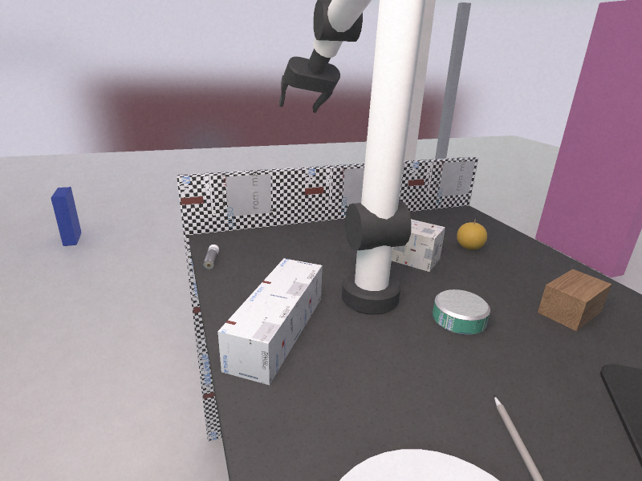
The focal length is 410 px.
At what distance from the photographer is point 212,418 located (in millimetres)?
1204

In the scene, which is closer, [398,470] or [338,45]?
[398,470]

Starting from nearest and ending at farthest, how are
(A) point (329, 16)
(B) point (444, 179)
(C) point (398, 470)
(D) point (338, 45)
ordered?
(C) point (398, 470) → (A) point (329, 16) → (D) point (338, 45) → (B) point (444, 179)

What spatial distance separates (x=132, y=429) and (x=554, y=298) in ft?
4.016

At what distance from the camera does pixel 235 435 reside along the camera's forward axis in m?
0.461

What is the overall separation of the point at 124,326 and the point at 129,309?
4.92 inches

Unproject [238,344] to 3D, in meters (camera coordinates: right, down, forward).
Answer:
(-0.103, 0.130, 0.519)

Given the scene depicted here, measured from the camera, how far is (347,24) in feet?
2.596

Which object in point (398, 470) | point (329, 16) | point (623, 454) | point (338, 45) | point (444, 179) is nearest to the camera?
point (398, 470)

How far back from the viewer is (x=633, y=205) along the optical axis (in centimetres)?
208.8

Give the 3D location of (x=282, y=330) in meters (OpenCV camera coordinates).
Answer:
(-0.051, 0.119, 0.545)

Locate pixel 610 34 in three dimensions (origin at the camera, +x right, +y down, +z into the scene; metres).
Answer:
(1.465, -1.042, 2.099)

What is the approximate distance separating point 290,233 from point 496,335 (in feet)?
1.646

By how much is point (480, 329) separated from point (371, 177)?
0.943 ft

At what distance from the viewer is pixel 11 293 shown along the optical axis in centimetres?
192.3

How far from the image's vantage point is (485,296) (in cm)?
74.5

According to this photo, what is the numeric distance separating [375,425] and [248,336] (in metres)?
0.184

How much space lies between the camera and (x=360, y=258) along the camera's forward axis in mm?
671

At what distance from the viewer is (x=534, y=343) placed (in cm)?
62.7

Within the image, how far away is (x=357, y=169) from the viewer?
1.036 meters

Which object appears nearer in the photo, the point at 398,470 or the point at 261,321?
the point at 398,470

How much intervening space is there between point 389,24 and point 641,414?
562mm

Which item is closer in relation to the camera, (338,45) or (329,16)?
(329,16)
